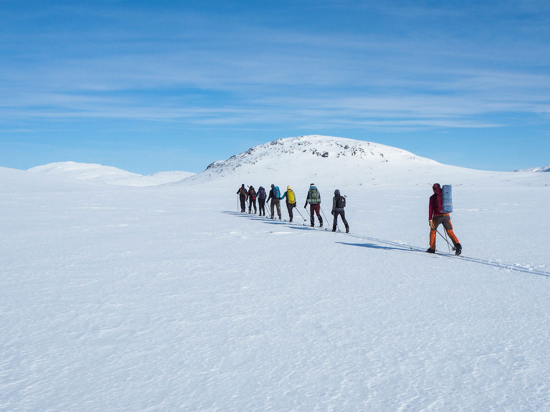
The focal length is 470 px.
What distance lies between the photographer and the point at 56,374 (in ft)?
13.5

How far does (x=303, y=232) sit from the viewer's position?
15157 mm

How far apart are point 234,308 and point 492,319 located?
310 centimetres

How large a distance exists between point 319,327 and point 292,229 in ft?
36.8

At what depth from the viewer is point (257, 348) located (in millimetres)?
4613

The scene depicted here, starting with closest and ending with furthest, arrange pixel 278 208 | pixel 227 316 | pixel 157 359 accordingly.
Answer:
pixel 157 359 < pixel 227 316 < pixel 278 208

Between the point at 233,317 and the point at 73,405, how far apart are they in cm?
228

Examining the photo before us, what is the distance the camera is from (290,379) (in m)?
3.92

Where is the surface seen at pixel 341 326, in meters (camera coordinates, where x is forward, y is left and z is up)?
(5.20, -0.74, -1.34)

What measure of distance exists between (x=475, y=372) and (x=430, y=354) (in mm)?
475

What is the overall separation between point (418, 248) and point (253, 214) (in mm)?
13778

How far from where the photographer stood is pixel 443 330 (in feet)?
16.5

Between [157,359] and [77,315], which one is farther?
[77,315]

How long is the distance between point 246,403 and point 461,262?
6.97m

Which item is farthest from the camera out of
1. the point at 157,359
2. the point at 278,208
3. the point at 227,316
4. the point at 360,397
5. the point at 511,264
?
the point at 278,208

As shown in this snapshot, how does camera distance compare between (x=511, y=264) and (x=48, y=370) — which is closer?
(x=48, y=370)

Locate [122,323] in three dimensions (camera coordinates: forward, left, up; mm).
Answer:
(5498, 1747, -1350)

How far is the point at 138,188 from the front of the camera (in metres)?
74.8

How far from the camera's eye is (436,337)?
484 centimetres

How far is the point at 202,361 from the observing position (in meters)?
4.32

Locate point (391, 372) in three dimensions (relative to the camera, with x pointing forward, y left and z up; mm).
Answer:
(3988, -993, -1419)

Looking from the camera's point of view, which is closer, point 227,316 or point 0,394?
point 0,394

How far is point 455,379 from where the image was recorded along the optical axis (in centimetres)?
386
